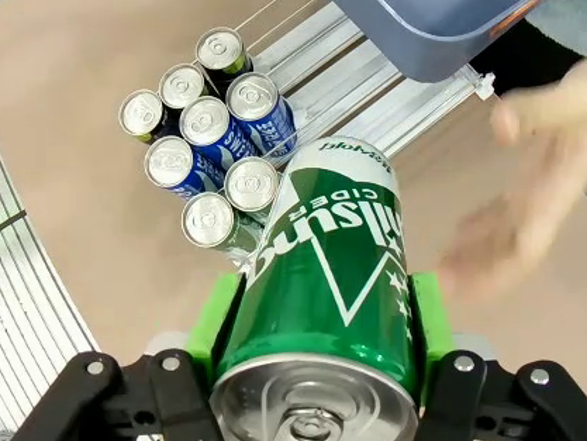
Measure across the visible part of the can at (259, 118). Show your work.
Actual span ≈ 5.0 cm
Endpoints: (245, 129), (285, 99)
Span in pixels = √((285 - 245)² + (129 - 99)²) = 50 px
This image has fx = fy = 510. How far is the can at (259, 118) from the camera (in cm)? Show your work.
Distance = focal length · actual span / span in pixels = 510 · 5.0 / 50 = 51.0 cm
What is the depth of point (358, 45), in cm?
64.6
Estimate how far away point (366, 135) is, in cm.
60.8
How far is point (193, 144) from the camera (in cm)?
48.7
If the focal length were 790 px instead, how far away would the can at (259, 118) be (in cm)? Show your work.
Distance = focal length · actual span / span in pixels = 790 · 5.0 / 50 = 79.0 cm
